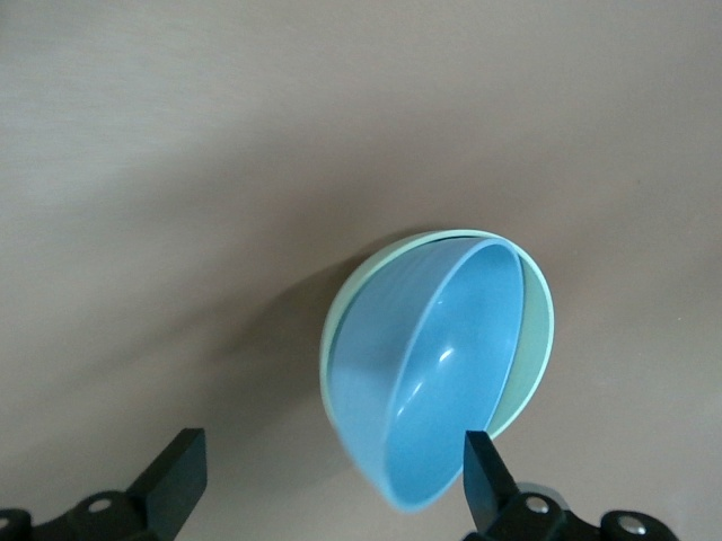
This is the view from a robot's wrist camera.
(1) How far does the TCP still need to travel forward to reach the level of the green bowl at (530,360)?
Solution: Around 0.107m to go.
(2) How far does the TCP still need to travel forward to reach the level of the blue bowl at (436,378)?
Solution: Around 0.108m to go.
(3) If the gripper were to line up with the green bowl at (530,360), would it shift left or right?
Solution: Right for the green bowl at (530,360).
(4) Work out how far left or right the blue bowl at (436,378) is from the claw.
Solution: 0.055m to the right.
